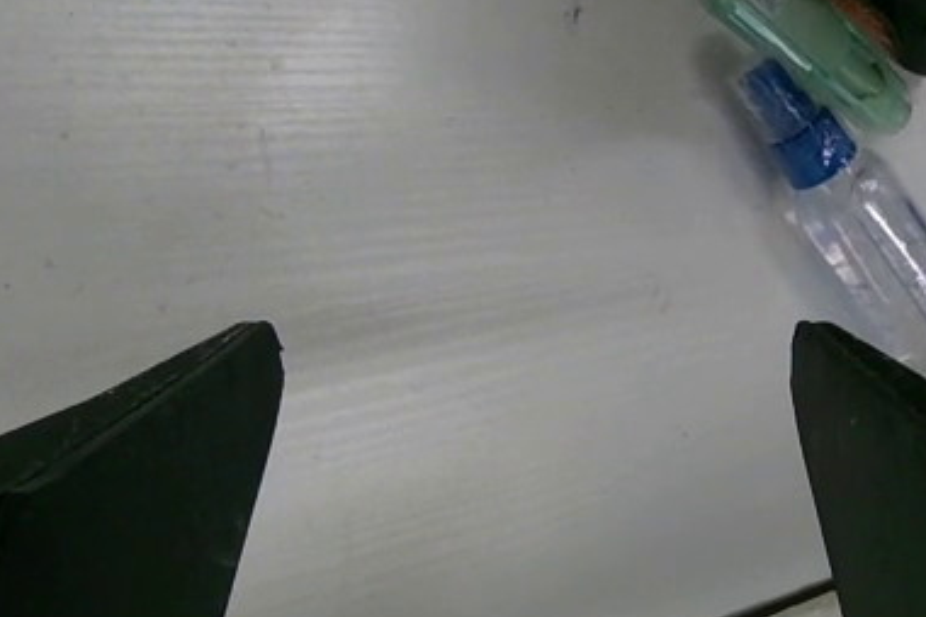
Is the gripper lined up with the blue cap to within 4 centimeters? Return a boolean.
false
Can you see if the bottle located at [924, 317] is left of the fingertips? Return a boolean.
false
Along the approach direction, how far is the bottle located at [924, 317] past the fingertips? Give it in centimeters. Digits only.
8.3
